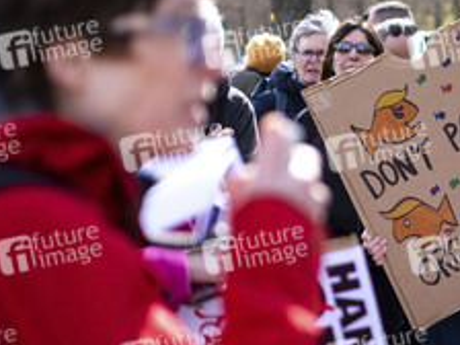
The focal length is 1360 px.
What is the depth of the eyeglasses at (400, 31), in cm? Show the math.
Edge pixels: (385, 29), (416, 31)
Actual span ≈ 13.2 cm
Apparent span = √((416 - 385)² + (31 - 29)²) = 31 px
Distance from the camera = focal length × actual span / apparent span = 1360 × 13.2 / 31 = 579.1 cm
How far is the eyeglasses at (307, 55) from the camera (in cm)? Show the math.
Edge pixels: (294, 54), (324, 54)
Actual span ≈ 11.4 cm
Apparent span = 324 - 294 = 30 px
Distance from the camera = focal length × actual span / apparent span = 1360 × 11.4 / 30 = 516.8 cm
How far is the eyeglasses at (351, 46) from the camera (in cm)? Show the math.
Edge pixels: (333, 46), (374, 48)
Actual span ≈ 15.1 cm
Apparent span = √((374 - 333)² + (48 - 46)²) = 41 px
Distance from the camera = focal length × actual span / apparent span = 1360 × 15.1 / 41 = 500.9 cm
